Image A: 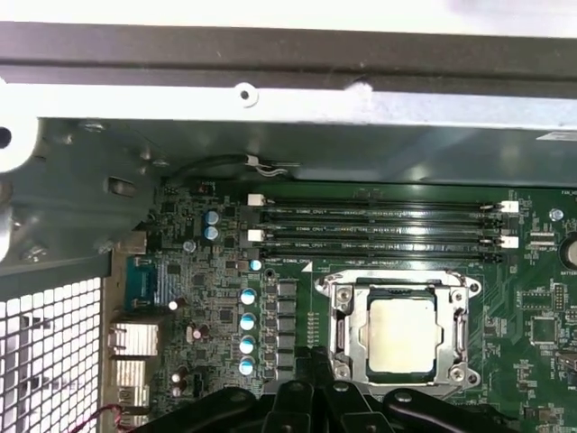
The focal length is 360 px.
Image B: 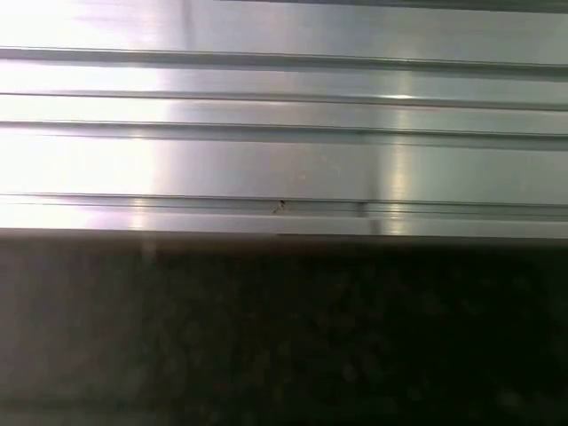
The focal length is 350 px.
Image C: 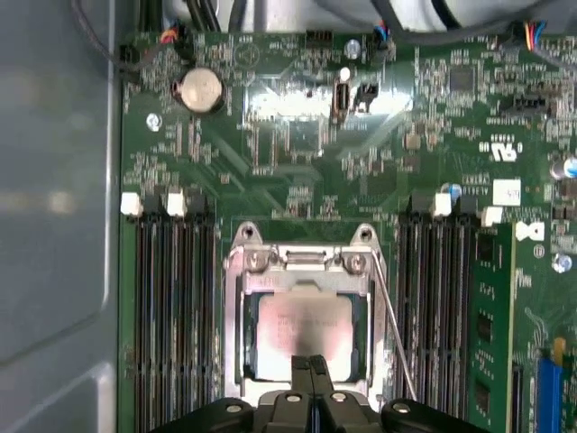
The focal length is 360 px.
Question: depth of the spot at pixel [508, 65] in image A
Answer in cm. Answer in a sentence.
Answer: It's 7.0 centimeters away.

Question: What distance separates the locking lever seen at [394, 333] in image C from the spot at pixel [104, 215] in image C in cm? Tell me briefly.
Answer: About 14.5 centimeters apart.

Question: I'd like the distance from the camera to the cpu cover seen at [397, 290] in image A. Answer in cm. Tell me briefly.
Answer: About 21.5 centimeters.

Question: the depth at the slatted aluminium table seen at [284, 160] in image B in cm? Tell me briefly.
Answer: Roughly 18.4 centimeters from the viewpoint.

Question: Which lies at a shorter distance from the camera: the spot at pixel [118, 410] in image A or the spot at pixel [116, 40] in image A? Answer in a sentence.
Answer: The spot at pixel [116, 40] in image A is closest.

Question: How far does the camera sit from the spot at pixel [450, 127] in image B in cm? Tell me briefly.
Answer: Approximately 18.2 centimeters.

